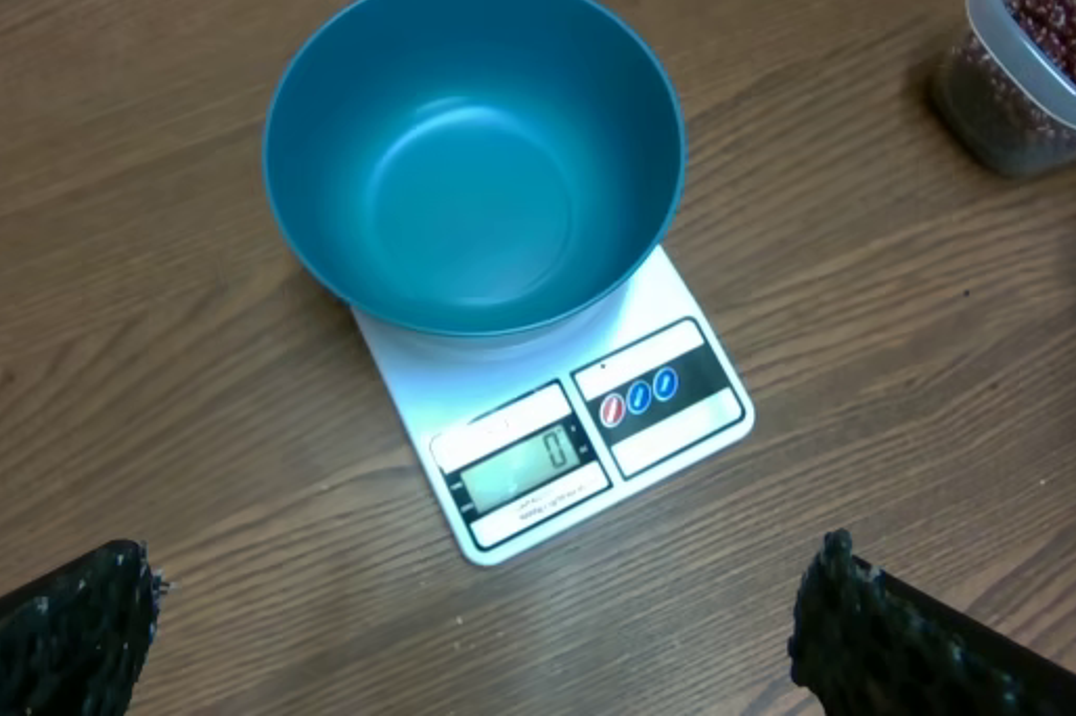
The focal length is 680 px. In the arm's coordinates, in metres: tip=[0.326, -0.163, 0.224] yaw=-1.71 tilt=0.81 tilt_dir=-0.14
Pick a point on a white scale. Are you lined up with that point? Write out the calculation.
White scale: pixel (559, 413)
Spot straight below the gripper: (480, 589)
Gap right in the image ≈ 0.036 m
Gap up in the image ≈ 0.079 m
Image right, in the arm's axes = (cos(yaw), sin(yaw)) = (cos(-1.71), sin(-1.71)) = (-0.139, -0.990)
Image up, in the arm's axes = (-sin(yaw), cos(yaw)) = (0.990, -0.139)
Move = gap right * image right + gap up * image up = 0.036 * (-0.139, -0.990) + 0.079 * (0.990, -0.139) = (0.073, -0.047) m
Goal = tip + move = (0.326, -0.163) + (0.073, -0.047) = (0.399, -0.210) m
Length of the move = sqrt(0.073^2 + (-0.047)^2) = 0.087 m
Lined up (within 0.02 m)? 0.087 >= 0.02, so no
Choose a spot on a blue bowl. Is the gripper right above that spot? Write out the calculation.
Blue bowl: pixel (476, 149)
Spot straight below the gripper: (480, 589)
Gap right in the image ≈ -0.004 m
Gap up in the image ≈ 0.205 m
Image right, in the arm's axes = (cos(yaw), sin(yaw)) = (cos(-1.71), sin(-1.71)) = (-0.139, -0.990)
Image up, in the arm's axes = (-sin(yaw), cos(yaw)) = (0.990, -0.139)
Move = gap right * image right + gap up * image up = -0.004 * (-0.139, -0.990) + 0.205 * (0.990, -0.139) = (0.204, -0.025) m
Goal = tip + move = (0.326, -0.163) + (0.204, -0.025) = (0.530, -0.188) m
Length of the move = sqrt(0.204^2 + (-0.025)^2) = 0.206 m
Lined up (within 0.02 m)? 0.206 >= 0.02, so no
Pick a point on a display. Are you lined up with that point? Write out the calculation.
Display: pixel (536, 457)
Spot straight below the gripper: (480, 589)
Gap right in the image ≈ 0.026 m
Gap up in the image ≈ 0.058 m
Image right, in the arm's axes = (cos(yaw), sin(yaw)) = (cos(-1.71), sin(-1.71)) = (-0.139, -0.990)
Image up, in the arm's axes = (-sin(yaw), cos(yaw)) = (0.990, -0.139)
Move = gap right * image right + gap up * image up = 0.026 * (-0.139, -0.990) + 0.058 * (0.990, -0.139) = (0.054, -0.034) m
Goal = tip + move = (0.326, -0.163) + (0.054, -0.034) = (0.380, -0.197) m
Length of the move = sqrt(0.054^2 + (-0.034)^2) = 0.064 m
Lined up (within 0.02 m)? 0.064 >= 0.02, so no
